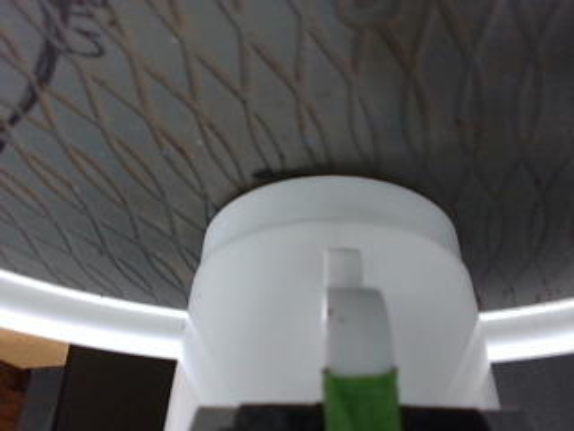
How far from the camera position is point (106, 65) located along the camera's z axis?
0.098 m

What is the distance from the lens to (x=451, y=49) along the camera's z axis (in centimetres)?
9.3

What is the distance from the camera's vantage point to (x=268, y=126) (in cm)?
10.9

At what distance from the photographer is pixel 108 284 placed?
0.166 m

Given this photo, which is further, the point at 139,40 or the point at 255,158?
the point at 255,158

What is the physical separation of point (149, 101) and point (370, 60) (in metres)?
0.042

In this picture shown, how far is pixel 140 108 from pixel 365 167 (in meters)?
0.048

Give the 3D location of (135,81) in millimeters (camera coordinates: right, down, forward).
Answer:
(-29, -24, 101)

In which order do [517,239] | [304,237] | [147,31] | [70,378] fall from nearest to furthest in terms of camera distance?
[147,31]
[304,237]
[517,239]
[70,378]

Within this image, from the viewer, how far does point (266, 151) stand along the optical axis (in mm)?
116

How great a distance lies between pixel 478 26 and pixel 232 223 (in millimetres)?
64

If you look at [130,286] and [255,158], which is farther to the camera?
[130,286]

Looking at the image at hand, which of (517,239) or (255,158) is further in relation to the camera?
(517,239)

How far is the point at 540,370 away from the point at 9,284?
2.128 ft

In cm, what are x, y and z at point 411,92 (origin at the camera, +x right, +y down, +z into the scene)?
(2.1, -2.2, 10.1)

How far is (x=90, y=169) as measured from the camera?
0.122 m

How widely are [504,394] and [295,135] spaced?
646mm

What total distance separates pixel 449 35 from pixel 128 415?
448mm

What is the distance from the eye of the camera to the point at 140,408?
1.507ft

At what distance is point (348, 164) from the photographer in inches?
4.65

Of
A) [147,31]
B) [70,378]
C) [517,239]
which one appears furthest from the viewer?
[70,378]

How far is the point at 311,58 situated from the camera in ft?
0.312

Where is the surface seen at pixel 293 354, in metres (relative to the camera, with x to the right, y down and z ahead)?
(0.000, 0.025, 0.100)
